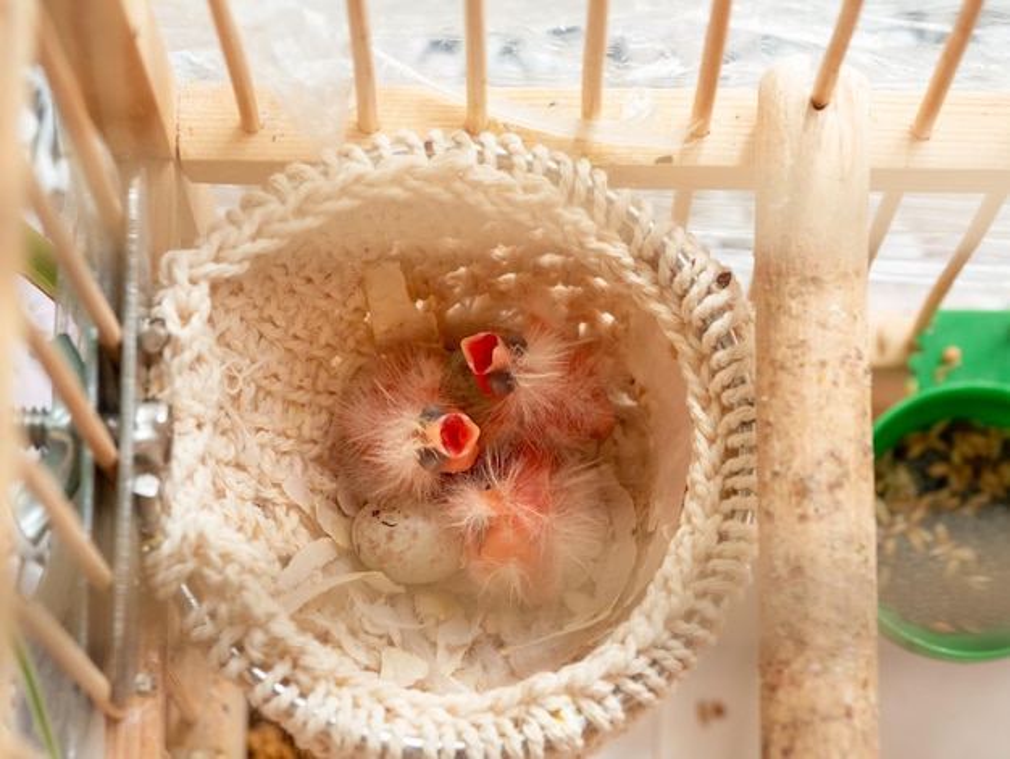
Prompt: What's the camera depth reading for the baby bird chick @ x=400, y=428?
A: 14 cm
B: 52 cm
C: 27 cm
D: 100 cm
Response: C

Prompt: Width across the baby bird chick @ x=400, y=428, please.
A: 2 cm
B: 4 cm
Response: A

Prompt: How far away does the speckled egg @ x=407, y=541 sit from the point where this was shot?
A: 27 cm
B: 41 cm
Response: A

